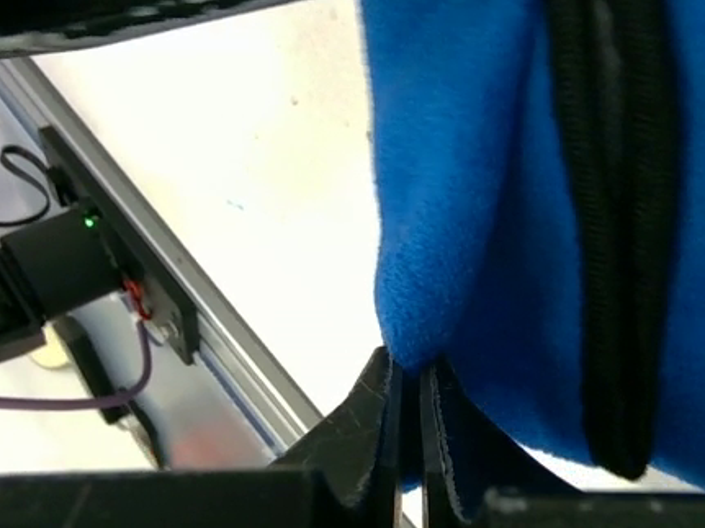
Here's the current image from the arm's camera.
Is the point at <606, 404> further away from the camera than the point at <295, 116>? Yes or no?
No.
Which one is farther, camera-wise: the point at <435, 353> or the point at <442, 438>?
The point at <435, 353>.
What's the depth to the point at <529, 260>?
13.0 centimetres.
